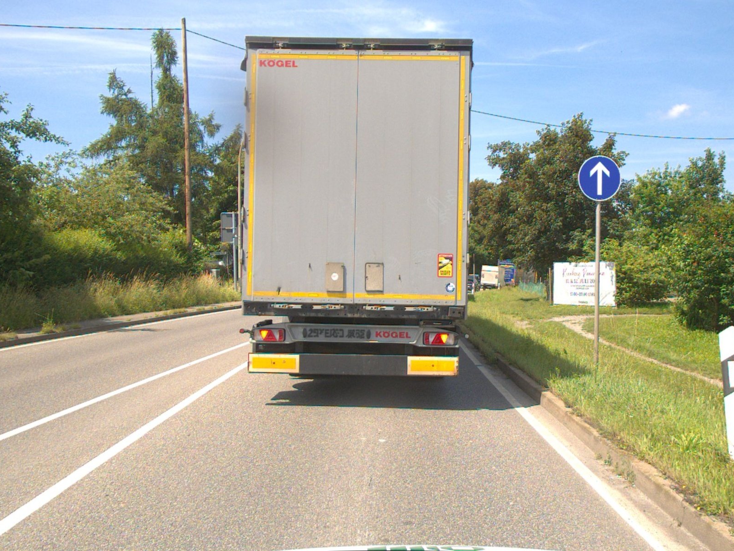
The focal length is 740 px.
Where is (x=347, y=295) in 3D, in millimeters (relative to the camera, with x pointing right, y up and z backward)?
(-210, -216, -8237)

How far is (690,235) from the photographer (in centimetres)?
2078

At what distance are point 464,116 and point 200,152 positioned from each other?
36.6 m

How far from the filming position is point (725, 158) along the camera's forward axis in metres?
44.7

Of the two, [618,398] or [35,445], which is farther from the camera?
[618,398]

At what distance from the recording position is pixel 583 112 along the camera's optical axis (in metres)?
37.1

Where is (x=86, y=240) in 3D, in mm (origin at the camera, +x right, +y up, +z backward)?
(-8630, 1029, -23022)

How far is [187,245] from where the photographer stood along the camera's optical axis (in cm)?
3363

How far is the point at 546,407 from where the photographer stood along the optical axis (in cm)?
858

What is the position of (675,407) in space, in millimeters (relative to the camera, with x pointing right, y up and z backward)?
(2923, -1200, -6963)

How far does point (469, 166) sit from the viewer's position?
8.17 m

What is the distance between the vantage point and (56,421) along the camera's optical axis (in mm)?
7479

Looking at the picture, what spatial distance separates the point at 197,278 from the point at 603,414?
92.3 ft

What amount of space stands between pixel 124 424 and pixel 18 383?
3.34 meters

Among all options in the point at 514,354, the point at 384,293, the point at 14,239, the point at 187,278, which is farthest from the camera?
the point at 187,278

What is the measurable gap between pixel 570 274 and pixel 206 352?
21.6 meters

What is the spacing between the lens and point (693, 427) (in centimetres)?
620

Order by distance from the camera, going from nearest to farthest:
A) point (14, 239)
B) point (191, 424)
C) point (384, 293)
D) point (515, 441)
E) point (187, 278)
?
point (515, 441)
point (191, 424)
point (384, 293)
point (14, 239)
point (187, 278)

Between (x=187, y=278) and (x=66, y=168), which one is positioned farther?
(x=187, y=278)

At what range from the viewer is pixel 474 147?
26.6 ft

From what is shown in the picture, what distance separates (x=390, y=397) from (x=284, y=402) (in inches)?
51.9

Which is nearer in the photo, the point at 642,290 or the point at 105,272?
the point at 105,272

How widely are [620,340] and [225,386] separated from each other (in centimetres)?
1221
